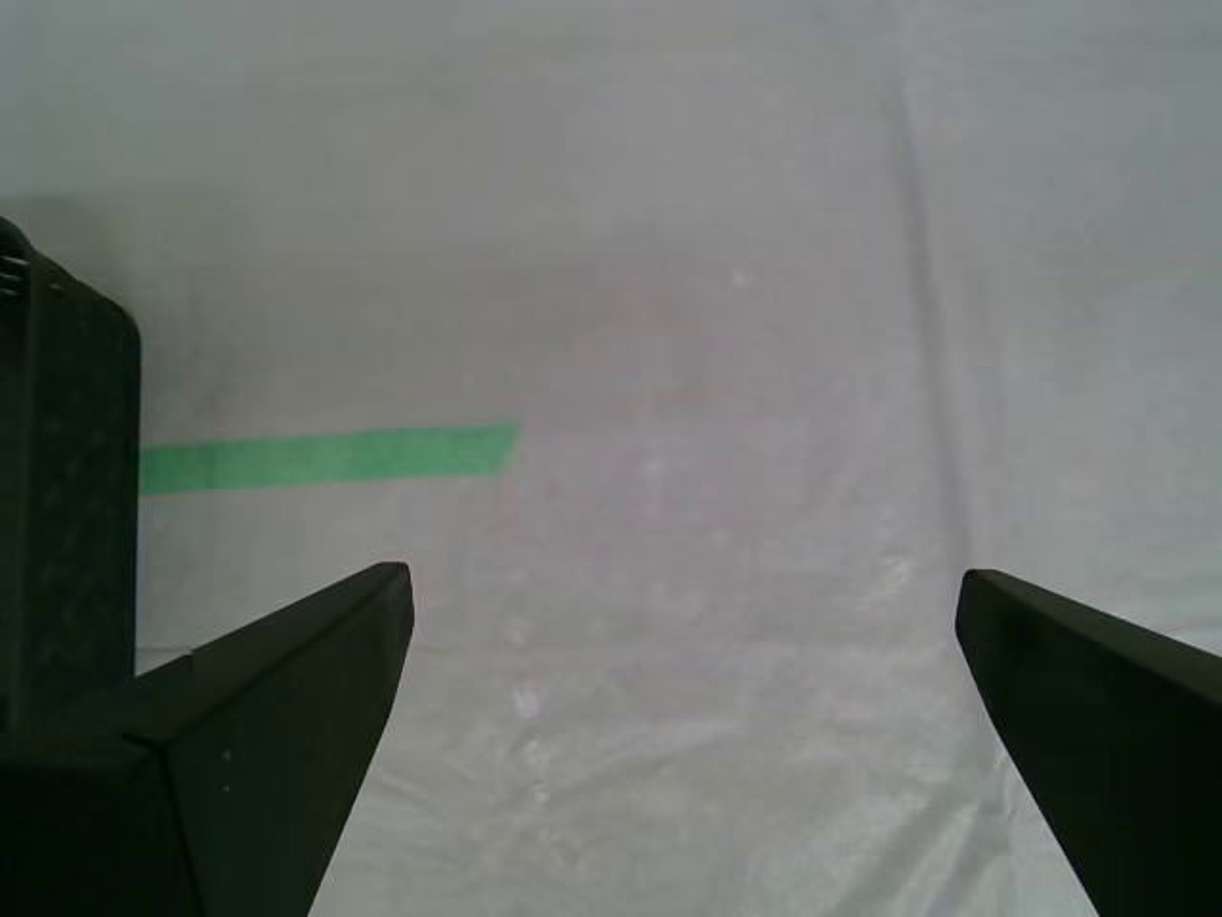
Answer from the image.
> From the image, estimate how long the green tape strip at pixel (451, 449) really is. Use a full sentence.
The estimated length of the green tape strip at pixel (451, 449) is 5.7 in.
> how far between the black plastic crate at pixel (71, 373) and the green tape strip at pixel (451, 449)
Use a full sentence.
Going straight from the black plastic crate at pixel (71, 373) to the green tape strip at pixel (451, 449) covers 5.1 in.
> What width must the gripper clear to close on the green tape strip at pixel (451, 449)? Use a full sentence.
A gripper closing on the green tape strip at pixel (451, 449) needs an opening of about 0.7 in.
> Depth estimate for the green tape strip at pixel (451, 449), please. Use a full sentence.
From where the picture was taken, the green tape strip at pixel (451, 449) is about 11.1 in away.
